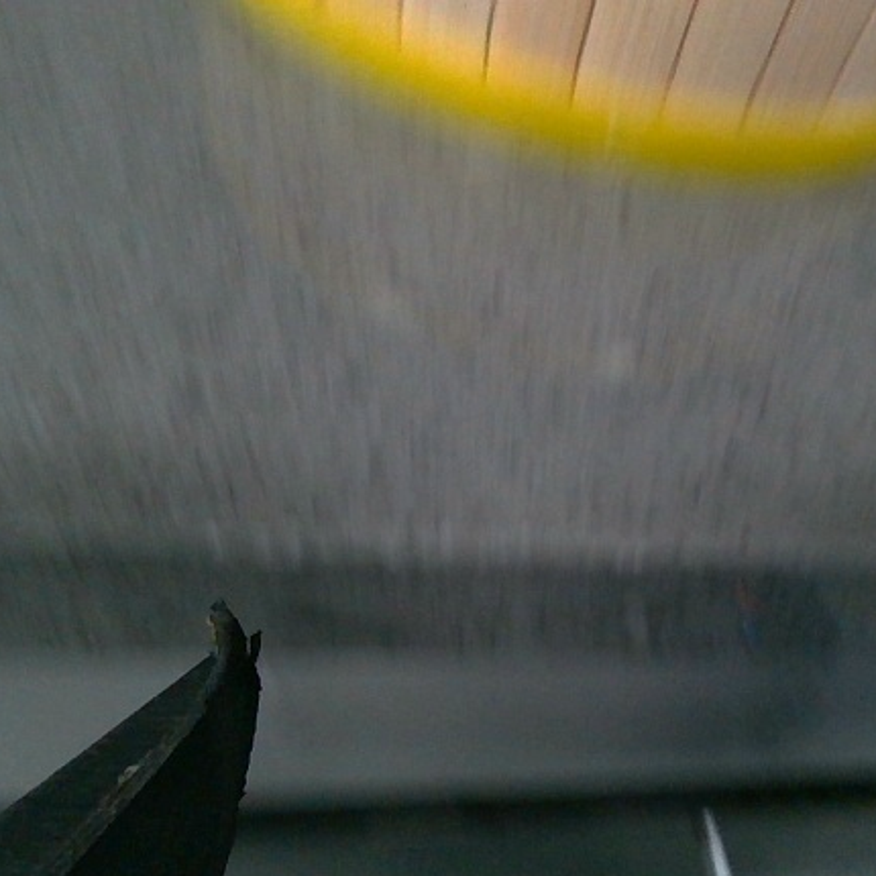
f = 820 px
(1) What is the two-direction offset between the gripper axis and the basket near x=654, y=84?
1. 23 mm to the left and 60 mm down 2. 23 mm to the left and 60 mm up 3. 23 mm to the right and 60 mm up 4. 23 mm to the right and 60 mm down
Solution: 3.
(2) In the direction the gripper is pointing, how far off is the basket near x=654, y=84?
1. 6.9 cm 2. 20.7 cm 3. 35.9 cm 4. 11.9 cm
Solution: 4.
